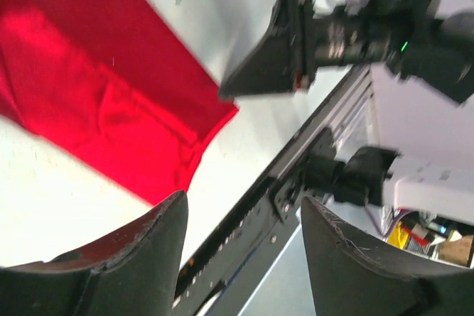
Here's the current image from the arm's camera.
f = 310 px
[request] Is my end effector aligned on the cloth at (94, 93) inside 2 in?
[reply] No
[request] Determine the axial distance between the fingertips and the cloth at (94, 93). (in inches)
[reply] 5.5 in
